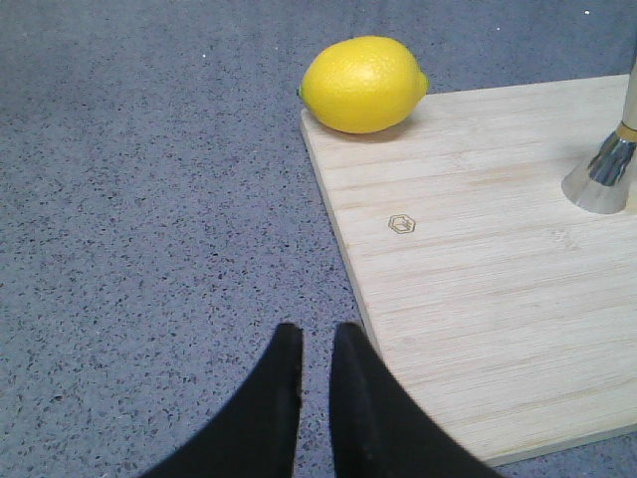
Query: check: width of the lemon < 5 centimetres? Answer yes or no.
Result: no
Query: Which is closer to the camera if you compare the board and the lemon?
Result: In this photo, of the board and the lemon, the one closer to the camera is the board.
